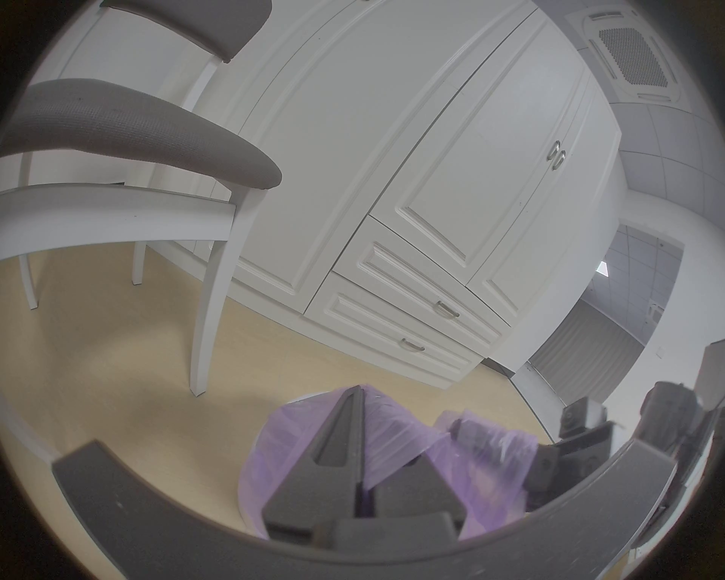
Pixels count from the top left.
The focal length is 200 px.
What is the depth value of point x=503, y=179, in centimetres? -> 46.0 cm
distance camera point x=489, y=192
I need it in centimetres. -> 47.8 cm
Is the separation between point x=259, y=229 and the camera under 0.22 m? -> No
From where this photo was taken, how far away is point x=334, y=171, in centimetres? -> 43.3 cm
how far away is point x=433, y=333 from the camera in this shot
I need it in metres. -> 0.686 m
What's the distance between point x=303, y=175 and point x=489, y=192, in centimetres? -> 52.5 cm
